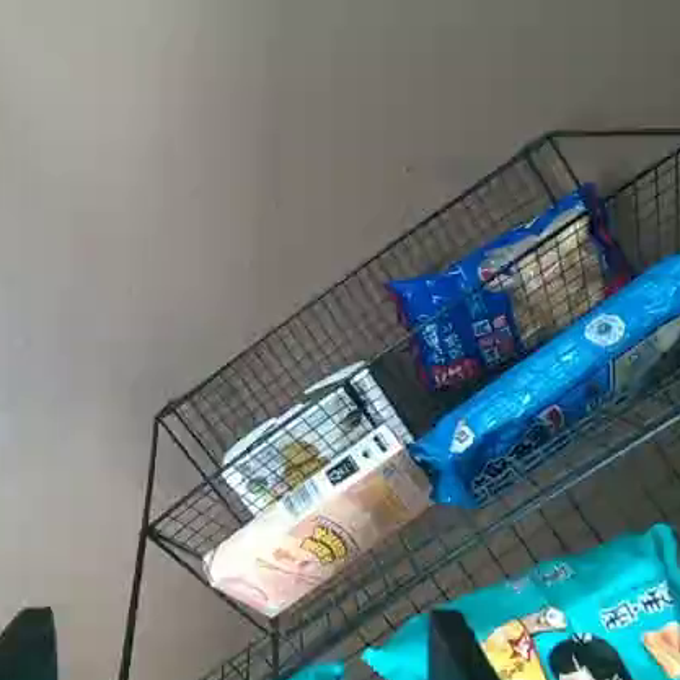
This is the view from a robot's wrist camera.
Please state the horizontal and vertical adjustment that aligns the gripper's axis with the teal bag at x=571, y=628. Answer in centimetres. right 11.0 centimetres, then down 3.5 centimetres
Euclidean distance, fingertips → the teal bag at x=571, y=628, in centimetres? 13.0 centimetres
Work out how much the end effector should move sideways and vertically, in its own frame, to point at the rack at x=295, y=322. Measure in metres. right 0.020 metres, then up 0.071 metres
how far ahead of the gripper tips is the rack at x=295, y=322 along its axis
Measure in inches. 17.1 inches
